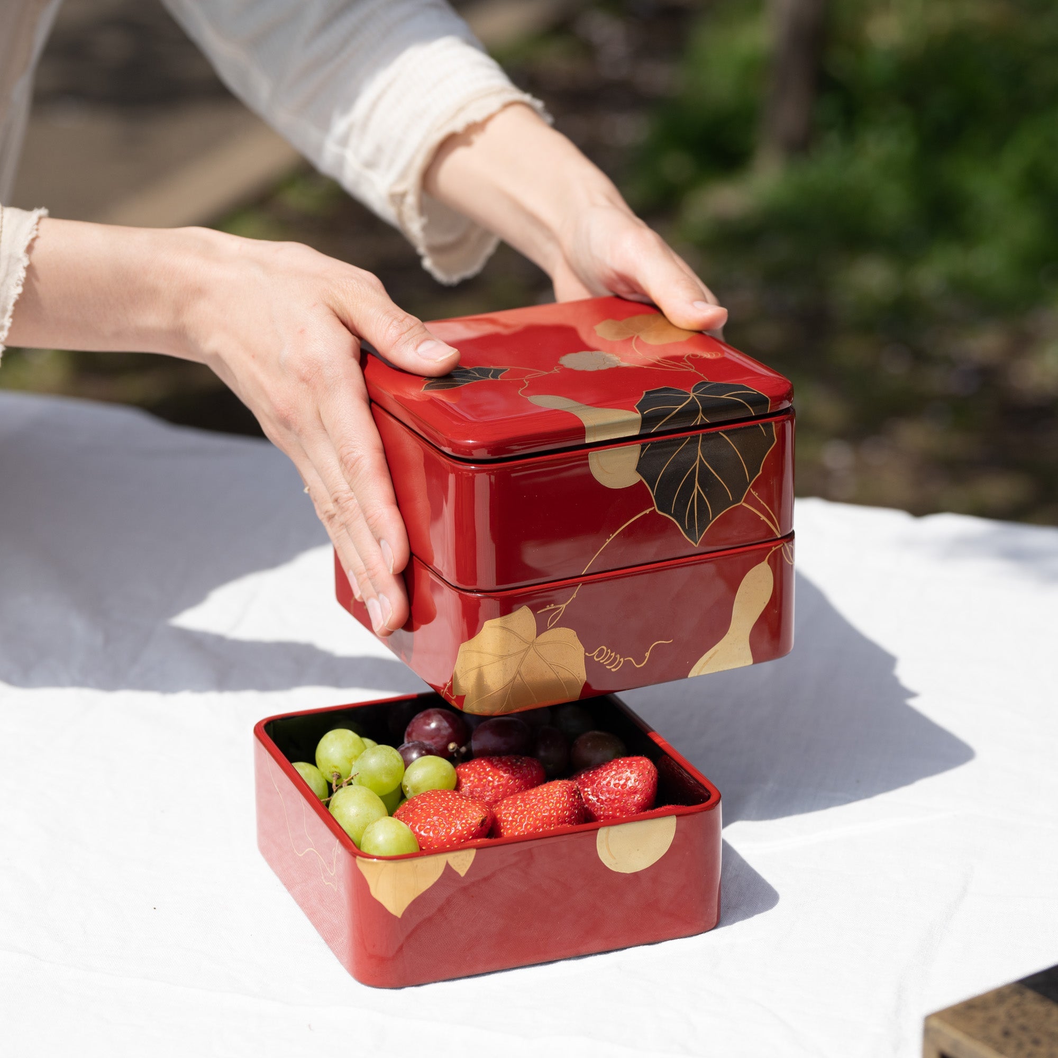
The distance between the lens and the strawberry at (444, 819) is 82.4 cm.
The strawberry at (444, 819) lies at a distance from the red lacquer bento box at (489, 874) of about 3.1 cm.
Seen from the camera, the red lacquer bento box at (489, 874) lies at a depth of 80.7 cm.
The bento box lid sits 85.7 cm from the camera.
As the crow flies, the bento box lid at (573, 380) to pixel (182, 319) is 20.9 cm.
